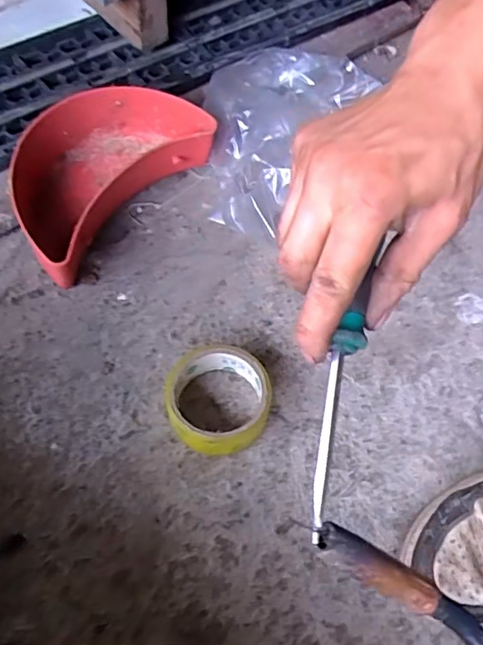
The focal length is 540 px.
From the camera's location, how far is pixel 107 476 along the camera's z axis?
1.588 ft

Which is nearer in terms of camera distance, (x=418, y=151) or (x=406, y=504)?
(x=418, y=151)

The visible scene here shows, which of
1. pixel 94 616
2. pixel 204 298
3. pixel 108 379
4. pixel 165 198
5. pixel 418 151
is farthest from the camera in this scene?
pixel 165 198

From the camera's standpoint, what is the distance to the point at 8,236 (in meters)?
0.599

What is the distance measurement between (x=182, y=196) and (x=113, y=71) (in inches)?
7.85

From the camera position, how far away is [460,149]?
0.788 feet

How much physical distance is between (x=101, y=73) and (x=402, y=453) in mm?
585

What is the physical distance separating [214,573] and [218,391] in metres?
0.165

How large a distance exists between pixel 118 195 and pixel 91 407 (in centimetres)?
23.3

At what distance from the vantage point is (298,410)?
1.728 ft

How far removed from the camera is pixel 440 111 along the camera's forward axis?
0.796ft

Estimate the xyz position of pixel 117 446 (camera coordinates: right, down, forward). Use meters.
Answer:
(-0.115, 0.115, 0.499)

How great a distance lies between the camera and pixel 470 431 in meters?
0.525

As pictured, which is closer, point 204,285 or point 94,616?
point 94,616

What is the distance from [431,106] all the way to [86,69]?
58.2cm

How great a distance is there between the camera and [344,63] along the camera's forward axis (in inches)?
28.67

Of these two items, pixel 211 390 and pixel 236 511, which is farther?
pixel 211 390

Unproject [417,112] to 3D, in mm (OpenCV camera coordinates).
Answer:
(80, -95, 244)

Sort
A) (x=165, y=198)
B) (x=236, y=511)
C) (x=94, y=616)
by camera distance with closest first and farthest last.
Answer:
(x=94, y=616) → (x=236, y=511) → (x=165, y=198)

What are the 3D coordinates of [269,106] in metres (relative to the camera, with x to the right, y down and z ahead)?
(0.034, -0.258, 0.644)

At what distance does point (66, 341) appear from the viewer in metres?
0.553

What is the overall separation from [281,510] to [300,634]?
97 mm

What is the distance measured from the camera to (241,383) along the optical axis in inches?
21.24
